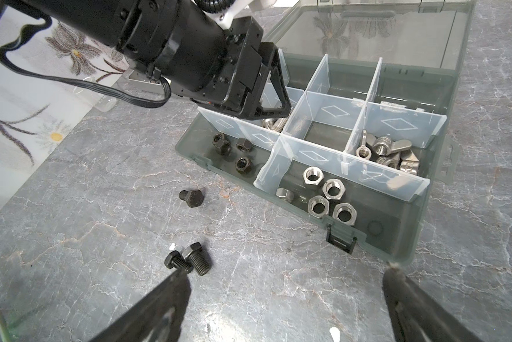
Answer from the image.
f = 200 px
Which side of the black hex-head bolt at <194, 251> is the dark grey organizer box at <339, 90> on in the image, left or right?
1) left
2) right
2

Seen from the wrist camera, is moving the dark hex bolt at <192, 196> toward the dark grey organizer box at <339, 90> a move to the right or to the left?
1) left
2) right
2

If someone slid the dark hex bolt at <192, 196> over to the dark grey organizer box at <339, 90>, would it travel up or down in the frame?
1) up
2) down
1

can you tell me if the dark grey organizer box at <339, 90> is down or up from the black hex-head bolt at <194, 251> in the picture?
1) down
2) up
2

